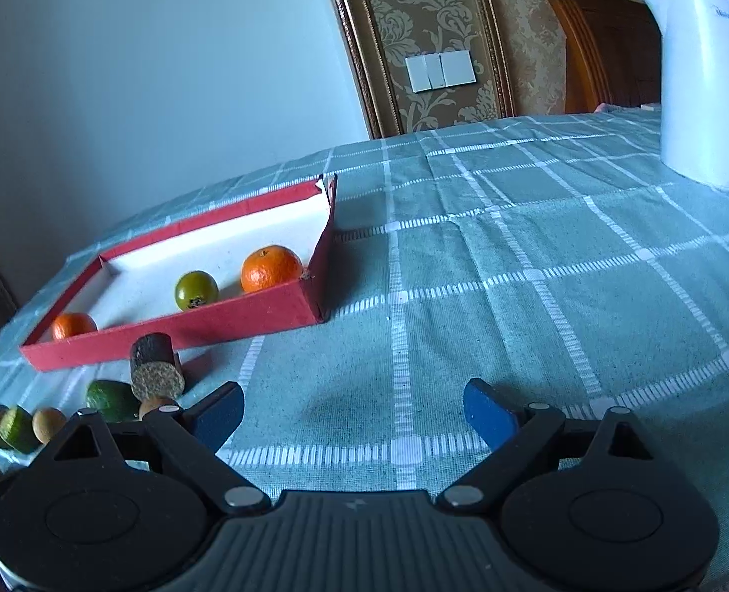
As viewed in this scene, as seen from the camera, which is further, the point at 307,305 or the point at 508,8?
the point at 508,8

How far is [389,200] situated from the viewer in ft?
1.23

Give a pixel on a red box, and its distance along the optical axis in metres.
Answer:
(184, 326), 0.227 metres

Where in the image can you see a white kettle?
(703, 84)

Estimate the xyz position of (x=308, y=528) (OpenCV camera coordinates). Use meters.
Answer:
(-0.008, 0.035, 0.048)

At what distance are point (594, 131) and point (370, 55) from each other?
0.52 meters

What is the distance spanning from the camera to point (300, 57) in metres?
0.76

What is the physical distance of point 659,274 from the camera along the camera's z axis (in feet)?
0.62

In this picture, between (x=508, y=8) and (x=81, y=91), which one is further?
(x=508, y=8)

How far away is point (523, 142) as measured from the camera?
457mm

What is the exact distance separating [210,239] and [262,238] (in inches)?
2.97

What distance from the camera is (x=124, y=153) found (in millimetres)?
762

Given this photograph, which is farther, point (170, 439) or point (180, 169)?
point (180, 169)

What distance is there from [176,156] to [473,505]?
38.48 inches

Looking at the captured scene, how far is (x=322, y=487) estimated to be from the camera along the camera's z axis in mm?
141

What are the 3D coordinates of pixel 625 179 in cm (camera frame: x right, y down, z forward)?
(27.5, -12.2, 31.0)

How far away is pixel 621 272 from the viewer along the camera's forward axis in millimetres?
201

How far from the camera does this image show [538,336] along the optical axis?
178 millimetres

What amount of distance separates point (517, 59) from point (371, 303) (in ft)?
3.31
